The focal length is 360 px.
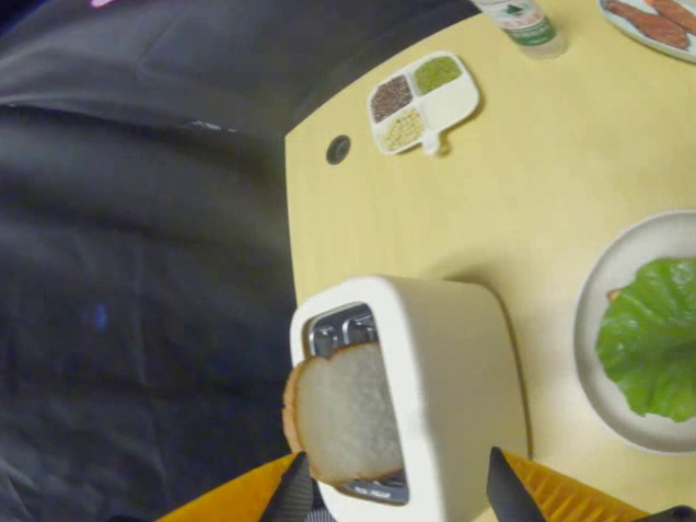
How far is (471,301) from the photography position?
0.270 metres

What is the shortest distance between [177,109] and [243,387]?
67.0cm

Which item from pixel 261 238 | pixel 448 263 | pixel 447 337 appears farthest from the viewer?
pixel 261 238

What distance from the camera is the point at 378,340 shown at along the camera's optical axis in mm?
214

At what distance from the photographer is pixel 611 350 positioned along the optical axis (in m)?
0.212

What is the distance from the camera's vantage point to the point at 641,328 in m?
0.201

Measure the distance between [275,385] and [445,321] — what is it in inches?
23.46

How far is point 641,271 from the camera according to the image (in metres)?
0.215

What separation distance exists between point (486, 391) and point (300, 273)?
0.395m

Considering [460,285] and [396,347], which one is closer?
[396,347]

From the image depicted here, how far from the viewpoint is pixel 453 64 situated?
395 millimetres

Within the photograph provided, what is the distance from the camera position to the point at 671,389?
170 millimetres

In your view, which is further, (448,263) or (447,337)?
(448,263)

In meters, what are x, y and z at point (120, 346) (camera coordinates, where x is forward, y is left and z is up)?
(0.559, 0.433, -0.154)

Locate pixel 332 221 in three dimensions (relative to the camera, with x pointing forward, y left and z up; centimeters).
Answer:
(53.6, 2.5, 6.8)

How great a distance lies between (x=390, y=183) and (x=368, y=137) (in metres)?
0.112

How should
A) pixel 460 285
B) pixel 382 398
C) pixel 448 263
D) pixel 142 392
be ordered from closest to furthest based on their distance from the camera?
pixel 382 398 < pixel 460 285 < pixel 448 263 < pixel 142 392

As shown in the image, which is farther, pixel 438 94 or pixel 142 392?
pixel 142 392

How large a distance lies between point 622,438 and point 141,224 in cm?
79.1

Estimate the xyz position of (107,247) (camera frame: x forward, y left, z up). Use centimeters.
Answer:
(57.2, 45.7, 5.3)

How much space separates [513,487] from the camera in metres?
0.088

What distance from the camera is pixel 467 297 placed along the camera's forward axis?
0.888ft

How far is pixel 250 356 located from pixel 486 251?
1.802ft
